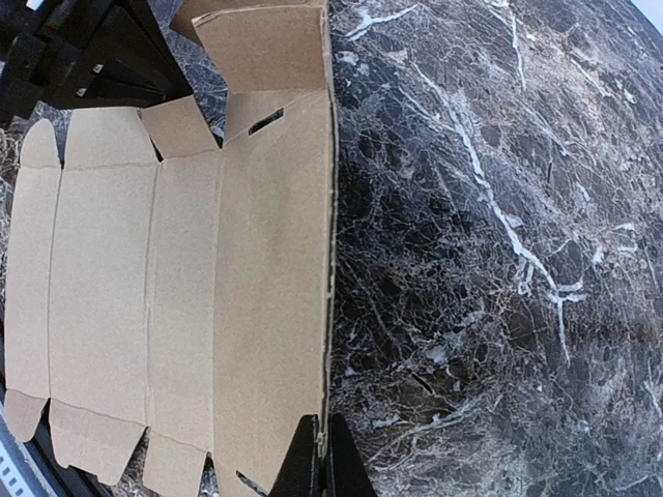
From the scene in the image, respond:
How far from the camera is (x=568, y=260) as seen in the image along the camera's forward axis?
197mm

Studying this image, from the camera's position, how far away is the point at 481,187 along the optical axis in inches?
8.10

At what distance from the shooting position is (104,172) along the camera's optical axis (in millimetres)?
206

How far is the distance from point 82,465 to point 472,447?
10.20 inches

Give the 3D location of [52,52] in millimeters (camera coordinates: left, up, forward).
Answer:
(101, 74, 92)

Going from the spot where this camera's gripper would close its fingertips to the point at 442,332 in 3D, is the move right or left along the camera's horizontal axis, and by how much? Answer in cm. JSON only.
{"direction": "right", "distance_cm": 7.0}

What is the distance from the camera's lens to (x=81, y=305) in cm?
19.7

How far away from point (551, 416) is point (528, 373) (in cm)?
3.9

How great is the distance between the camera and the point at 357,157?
211 mm

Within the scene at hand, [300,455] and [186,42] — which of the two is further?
[186,42]

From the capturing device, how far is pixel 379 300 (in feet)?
0.651

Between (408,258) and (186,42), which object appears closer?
(408,258)

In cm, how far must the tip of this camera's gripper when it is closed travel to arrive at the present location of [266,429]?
5.5

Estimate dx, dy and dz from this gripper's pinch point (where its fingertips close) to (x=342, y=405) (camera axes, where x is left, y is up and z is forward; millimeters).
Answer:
(-11, -38, 97)

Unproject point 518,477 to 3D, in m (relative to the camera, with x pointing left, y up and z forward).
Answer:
(-0.131, -0.152, 0.177)

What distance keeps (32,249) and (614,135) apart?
0.459 meters

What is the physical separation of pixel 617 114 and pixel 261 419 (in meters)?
0.341

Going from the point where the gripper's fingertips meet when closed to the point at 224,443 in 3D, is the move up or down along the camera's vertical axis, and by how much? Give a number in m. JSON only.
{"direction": "down", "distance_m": 0.052}

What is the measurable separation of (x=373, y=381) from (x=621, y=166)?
250 millimetres

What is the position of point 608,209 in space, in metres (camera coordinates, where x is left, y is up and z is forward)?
(-0.210, 0.029, 0.201)

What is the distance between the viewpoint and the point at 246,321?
0.158m

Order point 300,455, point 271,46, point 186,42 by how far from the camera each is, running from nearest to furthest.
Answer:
point 300,455
point 271,46
point 186,42

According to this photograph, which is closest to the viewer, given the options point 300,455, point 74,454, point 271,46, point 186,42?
point 300,455

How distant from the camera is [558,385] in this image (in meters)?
0.185

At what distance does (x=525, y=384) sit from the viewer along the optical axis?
0.613ft

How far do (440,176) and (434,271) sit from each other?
0.059 m

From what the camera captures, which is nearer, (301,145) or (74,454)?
(301,145)
